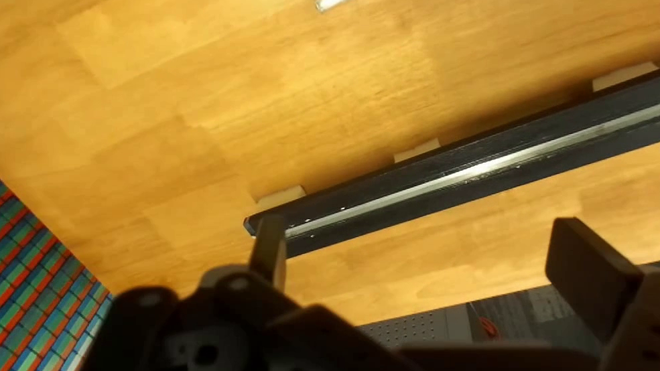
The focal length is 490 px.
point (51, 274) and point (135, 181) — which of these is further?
point (51, 274)

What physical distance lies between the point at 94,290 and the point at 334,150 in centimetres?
73.6

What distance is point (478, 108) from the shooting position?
1.678 feet

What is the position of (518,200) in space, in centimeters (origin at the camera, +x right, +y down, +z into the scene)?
(22.0, 1.8, 57.5)

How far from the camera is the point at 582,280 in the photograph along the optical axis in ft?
0.462

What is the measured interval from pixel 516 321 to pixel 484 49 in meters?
1.488

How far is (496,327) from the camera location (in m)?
1.763

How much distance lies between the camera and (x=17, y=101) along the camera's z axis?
557 millimetres

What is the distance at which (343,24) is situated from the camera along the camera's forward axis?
47.3cm

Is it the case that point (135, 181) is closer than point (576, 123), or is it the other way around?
point (576, 123)

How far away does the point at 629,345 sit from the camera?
8.7 cm

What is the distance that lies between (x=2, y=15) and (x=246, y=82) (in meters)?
0.255

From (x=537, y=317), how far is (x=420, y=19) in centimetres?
153.1

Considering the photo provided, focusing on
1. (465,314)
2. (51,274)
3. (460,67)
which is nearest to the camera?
(460,67)

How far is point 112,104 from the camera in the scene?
548mm

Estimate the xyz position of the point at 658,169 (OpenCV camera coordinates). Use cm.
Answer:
(35.6, -1.8, 53.3)

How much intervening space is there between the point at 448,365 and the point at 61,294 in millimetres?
1052

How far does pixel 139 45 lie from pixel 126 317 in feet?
1.526

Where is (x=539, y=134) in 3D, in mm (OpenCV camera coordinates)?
(196, -48, 461)

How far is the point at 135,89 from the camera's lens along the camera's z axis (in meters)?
0.534

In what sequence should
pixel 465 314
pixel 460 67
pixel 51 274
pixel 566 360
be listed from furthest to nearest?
1. pixel 465 314
2. pixel 51 274
3. pixel 460 67
4. pixel 566 360

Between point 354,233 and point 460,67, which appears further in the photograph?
point 354,233

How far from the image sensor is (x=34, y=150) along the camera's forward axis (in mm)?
596
